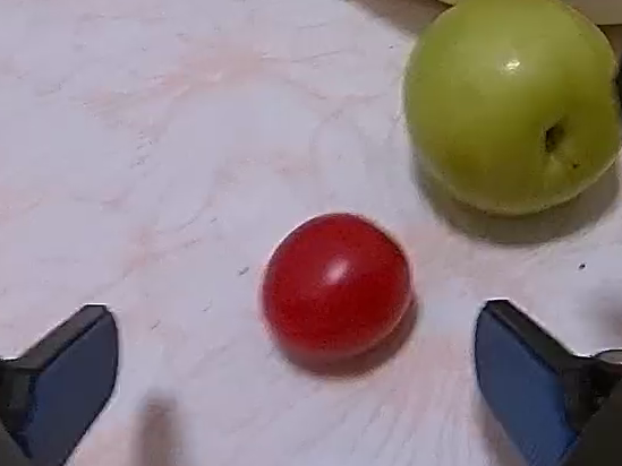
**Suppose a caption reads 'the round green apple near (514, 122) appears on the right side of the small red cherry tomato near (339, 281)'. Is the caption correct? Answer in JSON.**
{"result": "yes"}

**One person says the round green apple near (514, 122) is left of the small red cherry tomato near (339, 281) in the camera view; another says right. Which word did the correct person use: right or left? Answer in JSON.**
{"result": "right"}

